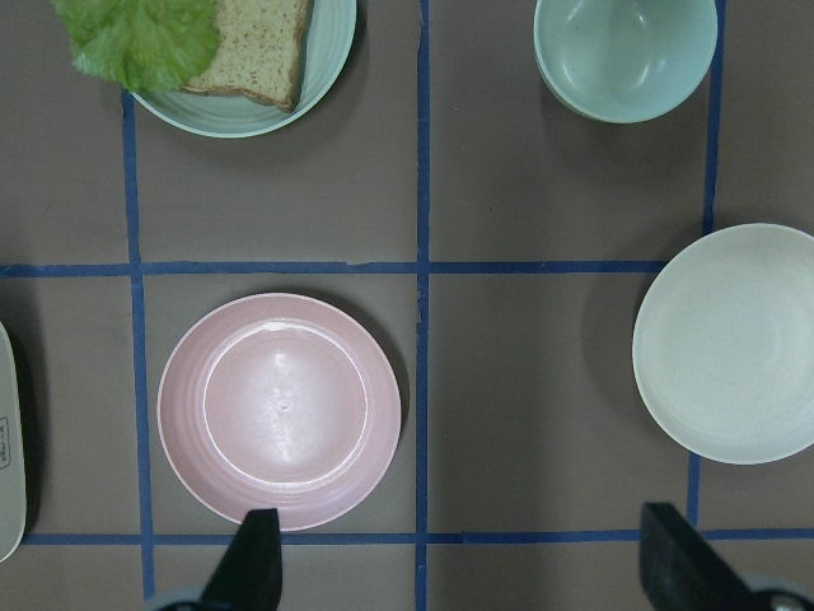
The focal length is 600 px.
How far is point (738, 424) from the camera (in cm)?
51.1
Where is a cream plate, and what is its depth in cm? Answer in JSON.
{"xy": [731, 345], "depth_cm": 50.7}
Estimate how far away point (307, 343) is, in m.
0.513
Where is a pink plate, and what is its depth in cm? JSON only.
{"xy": [279, 409], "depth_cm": 52.1}
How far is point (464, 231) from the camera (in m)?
0.503
